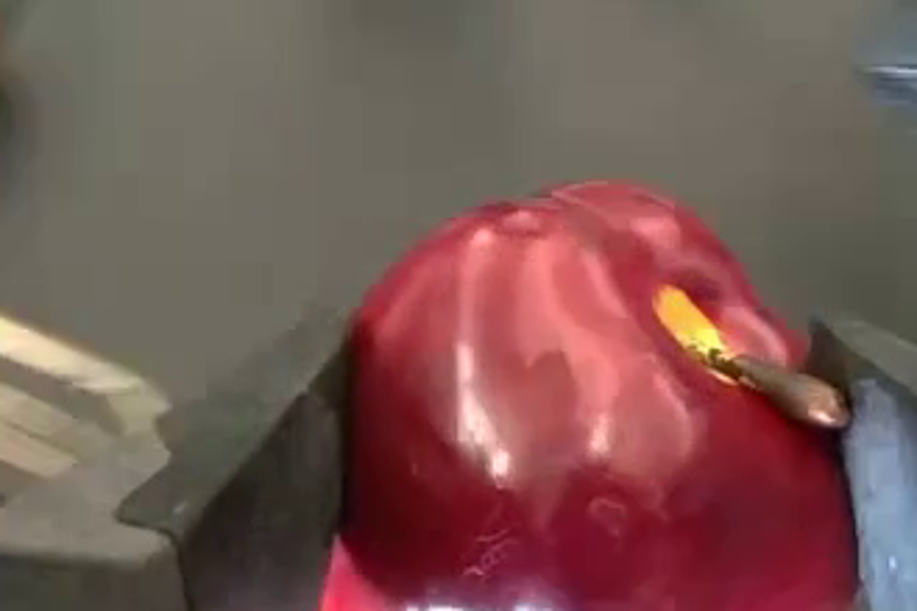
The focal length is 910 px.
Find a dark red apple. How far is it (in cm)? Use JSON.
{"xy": [597, 537], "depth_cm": 8.7}
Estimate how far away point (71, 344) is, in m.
0.371
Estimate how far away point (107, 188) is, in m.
0.422
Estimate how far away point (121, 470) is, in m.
0.067
